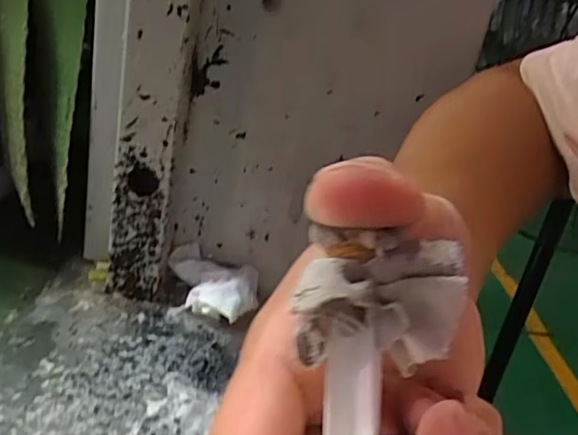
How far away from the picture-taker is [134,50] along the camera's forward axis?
37.2 cm

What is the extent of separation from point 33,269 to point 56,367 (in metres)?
0.172

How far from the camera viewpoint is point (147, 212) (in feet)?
1.381

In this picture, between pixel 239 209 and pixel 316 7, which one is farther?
pixel 239 209

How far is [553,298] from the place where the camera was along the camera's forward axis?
0.549m

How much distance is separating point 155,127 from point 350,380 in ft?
1.000

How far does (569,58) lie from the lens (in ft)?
1.066

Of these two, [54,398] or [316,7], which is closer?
[54,398]

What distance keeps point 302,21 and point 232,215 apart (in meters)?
0.154

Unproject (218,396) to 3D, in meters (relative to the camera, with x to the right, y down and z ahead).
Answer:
(-0.044, 0.111, 0.367)

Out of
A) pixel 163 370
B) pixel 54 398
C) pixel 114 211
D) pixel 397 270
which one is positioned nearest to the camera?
pixel 397 270

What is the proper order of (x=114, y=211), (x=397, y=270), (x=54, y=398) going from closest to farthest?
(x=397, y=270), (x=54, y=398), (x=114, y=211)

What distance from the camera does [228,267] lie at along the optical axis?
0.464 metres

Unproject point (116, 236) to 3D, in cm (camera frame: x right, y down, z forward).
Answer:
(-12.5, 1.4, 42.9)

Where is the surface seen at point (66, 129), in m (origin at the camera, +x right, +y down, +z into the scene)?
(-0.162, -0.064, 0.432)

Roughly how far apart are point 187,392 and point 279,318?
0.215m

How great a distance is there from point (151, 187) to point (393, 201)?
1.050 feet

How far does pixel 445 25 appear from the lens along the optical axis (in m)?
0.495

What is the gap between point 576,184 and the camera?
324 millimetres

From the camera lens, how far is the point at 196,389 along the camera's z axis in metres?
0.368

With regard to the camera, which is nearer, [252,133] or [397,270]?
[397,270]

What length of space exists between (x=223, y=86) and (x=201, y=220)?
107 millimetres

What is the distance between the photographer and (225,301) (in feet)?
1.399
